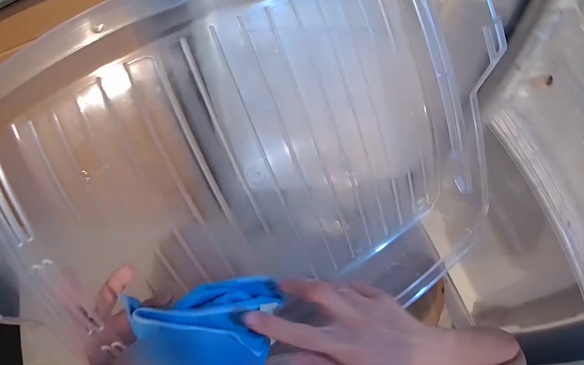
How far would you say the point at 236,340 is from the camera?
221 millimetres

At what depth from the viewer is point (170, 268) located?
0.50m

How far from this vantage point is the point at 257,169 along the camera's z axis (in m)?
1.40

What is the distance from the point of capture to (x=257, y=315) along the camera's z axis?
200mm

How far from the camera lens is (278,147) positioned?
4.094 ft

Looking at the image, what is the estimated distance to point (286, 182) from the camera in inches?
53.16

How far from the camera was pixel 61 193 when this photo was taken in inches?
6.88

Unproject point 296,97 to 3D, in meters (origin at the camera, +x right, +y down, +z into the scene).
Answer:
(0.018, -0.303, 1.028)

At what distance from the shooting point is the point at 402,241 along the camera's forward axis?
326mm

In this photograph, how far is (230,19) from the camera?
3.114 feet
